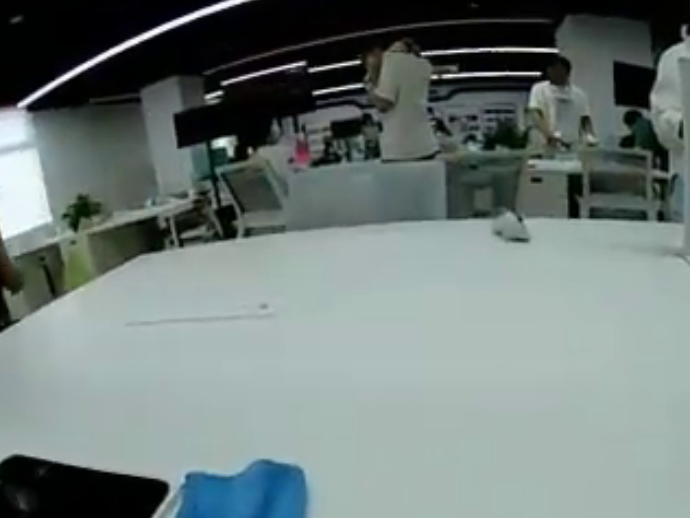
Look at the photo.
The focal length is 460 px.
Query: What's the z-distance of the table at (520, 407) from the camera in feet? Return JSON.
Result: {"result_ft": 1.1}
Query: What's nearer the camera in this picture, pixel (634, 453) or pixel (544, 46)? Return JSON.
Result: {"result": "pixel (634, 453)"}
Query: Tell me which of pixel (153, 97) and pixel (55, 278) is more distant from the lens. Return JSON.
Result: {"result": "pixel (153, 97)"}
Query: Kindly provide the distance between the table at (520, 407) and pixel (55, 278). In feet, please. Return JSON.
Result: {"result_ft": 17.3}
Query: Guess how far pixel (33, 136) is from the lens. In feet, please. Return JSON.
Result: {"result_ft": 15.6}
